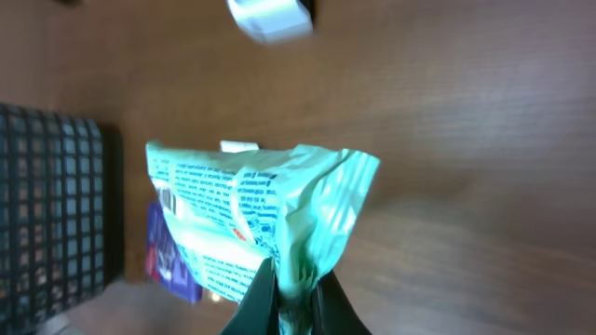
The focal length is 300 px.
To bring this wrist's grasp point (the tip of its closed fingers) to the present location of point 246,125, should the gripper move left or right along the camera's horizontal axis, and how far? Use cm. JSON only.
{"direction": "left", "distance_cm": 6.9}

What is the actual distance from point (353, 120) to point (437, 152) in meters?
0.10

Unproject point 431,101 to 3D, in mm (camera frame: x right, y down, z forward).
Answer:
(134, -63, 296)

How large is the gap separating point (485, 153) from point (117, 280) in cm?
71.1

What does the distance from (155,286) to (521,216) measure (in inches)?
22.89

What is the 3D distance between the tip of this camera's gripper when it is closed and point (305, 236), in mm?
22

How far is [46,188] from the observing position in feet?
1.61

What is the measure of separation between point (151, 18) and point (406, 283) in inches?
23.44

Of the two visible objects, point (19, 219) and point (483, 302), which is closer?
point (483, 302)

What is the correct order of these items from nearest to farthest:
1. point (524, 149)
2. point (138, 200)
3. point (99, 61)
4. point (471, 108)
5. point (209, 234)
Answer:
point (209, 234), point (524, 149), point (471, 108), point (138, 200), point (99, 61)

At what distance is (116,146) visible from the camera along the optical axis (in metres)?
0.61

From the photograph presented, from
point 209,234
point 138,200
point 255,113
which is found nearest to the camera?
point 209,234

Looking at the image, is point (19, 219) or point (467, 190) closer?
point (467, 190)

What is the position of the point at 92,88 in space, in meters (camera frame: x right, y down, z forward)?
(-0.461, -0.176, 0.680)

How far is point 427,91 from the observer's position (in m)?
0.30

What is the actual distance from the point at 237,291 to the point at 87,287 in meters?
0.60

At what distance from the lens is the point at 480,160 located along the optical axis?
27.5cm

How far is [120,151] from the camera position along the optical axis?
0.61m

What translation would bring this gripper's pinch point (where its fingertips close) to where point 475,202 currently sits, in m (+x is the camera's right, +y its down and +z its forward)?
(0.167, -0.001, 0.183)

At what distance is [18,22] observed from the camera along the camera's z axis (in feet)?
3.06

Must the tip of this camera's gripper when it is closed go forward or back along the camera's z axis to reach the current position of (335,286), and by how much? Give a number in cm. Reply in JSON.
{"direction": "back", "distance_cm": 2.0}

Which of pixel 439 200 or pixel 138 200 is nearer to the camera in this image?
pixel 439 200

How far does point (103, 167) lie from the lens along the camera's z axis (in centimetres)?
57.8

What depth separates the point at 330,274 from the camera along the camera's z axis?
0.08 m

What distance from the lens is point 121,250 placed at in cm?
61.5

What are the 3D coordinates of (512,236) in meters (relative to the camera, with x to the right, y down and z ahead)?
(0.191, 0.062, 0.263)
